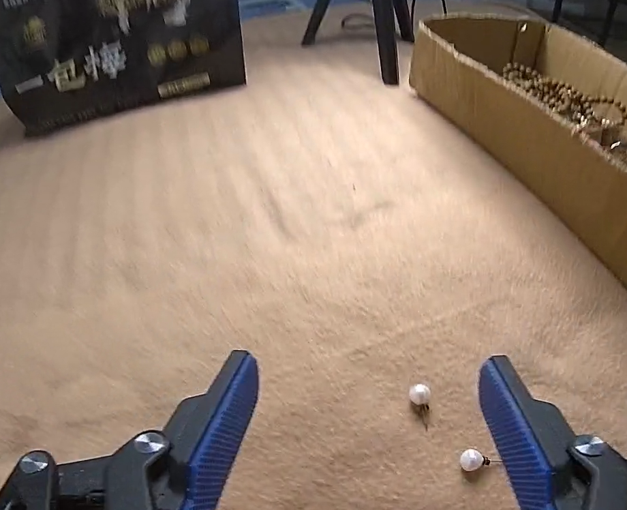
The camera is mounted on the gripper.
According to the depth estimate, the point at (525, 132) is 9in from the camera.
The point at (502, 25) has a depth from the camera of 13in.
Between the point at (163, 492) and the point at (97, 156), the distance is 12in.
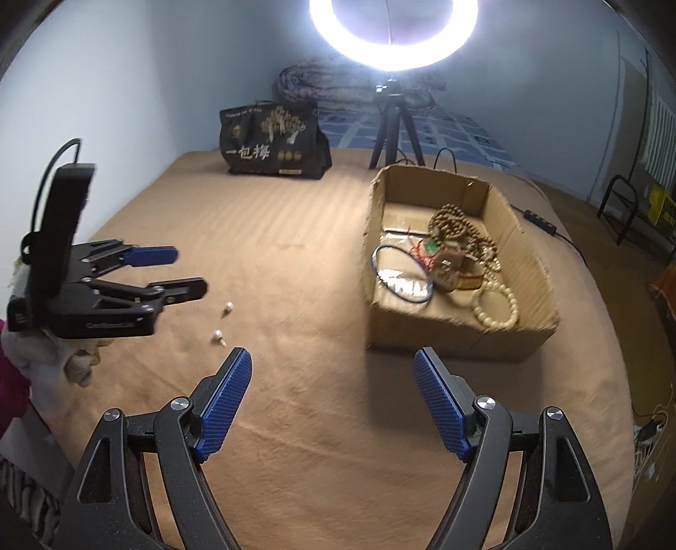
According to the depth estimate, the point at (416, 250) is 12in from the camera.
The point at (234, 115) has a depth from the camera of 17in.
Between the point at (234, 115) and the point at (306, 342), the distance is 19in.
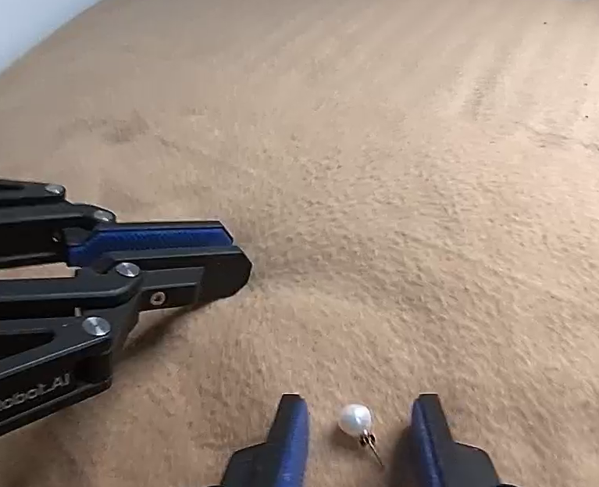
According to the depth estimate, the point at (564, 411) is 4in from the camera.
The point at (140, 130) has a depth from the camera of 10in.
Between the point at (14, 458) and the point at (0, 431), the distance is 3in.
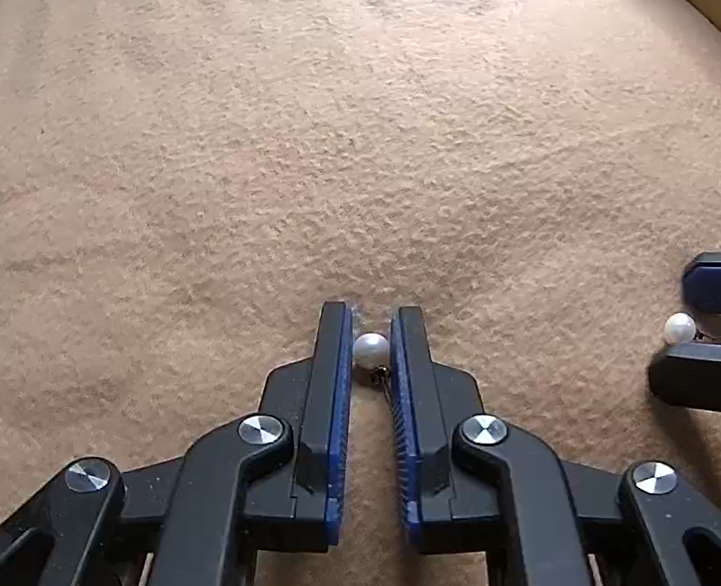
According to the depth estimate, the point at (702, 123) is 7in from the camera.
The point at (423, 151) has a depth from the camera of 6in.
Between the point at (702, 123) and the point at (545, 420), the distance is 5in.
